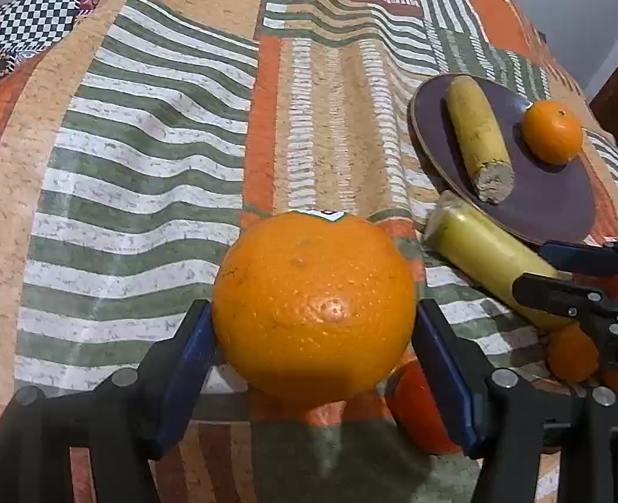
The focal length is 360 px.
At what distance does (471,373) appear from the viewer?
7.9 cm

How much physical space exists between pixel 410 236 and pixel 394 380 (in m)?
0.081

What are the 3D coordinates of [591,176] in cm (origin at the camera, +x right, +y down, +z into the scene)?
(30.6, -7.2, 29.9)

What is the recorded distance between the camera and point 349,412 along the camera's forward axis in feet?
0.495

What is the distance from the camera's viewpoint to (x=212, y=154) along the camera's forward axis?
21.2cm

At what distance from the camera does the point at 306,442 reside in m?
0.132

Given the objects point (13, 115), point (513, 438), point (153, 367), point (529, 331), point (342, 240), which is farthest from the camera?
point (529, 331)

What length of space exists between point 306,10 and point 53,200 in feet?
0.931

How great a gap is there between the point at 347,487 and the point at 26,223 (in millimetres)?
193

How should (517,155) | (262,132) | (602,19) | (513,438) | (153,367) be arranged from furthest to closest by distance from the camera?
1. (602,19)
2. (517,155)
3. (262,132)
4. (153,367)
5. (513,438)

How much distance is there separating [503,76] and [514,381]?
16.63 inches

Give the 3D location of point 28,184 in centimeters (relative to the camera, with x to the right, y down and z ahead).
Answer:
(-14.7, -3.0, 14.6)

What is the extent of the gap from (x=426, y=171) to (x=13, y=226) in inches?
10.31

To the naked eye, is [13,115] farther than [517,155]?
No

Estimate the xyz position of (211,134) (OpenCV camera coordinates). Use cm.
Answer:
(-6.3, -7.4, 22.0)

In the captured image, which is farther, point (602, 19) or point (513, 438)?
point (602, 19)

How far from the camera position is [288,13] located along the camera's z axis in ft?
0.968

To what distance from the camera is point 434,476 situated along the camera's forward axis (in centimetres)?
13.7

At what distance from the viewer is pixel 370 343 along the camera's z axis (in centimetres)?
9.6

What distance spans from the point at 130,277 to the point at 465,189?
0.713 feet

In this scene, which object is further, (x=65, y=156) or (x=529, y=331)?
(x=529, y=331)

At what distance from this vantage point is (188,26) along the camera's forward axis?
0.790 feet

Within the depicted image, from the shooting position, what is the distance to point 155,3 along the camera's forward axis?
0.723ft
